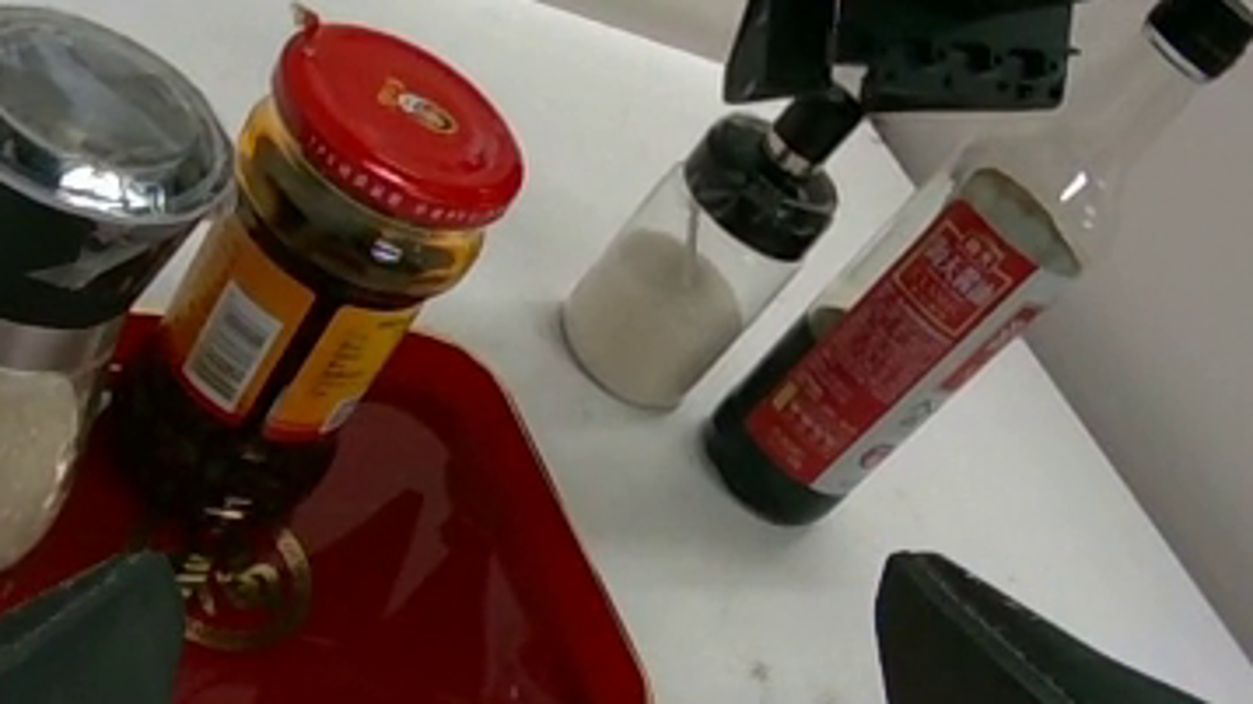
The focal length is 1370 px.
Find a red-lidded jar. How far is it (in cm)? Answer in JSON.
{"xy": [376, 166], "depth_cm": 30.9}
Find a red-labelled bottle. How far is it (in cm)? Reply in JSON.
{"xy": [999, 229], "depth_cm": 46.3}
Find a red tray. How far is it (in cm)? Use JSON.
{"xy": [456, 660], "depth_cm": 41.0}
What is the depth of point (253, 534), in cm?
39.7
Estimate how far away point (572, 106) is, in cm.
70.1
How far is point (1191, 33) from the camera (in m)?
0.43
